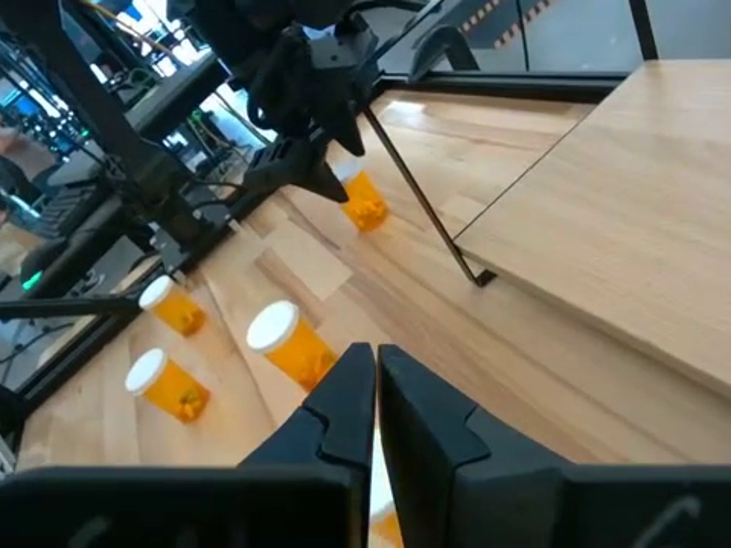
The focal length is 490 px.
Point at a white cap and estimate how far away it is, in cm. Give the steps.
Pixel: (276, 321)
Edges: (251, 348), (294, 305)
Size in pixels = sqrt((294 - 251)**2 + (348 - 305)**2) = 61 px
Physical size ~ 4.5 cm
Distance from the camera = focal length * physical size / size in pixels = 490 * 4.5 / 61 = 36.1 cm
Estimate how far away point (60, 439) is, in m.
0.607
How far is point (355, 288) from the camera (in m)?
0.456
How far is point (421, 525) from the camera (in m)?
0.070
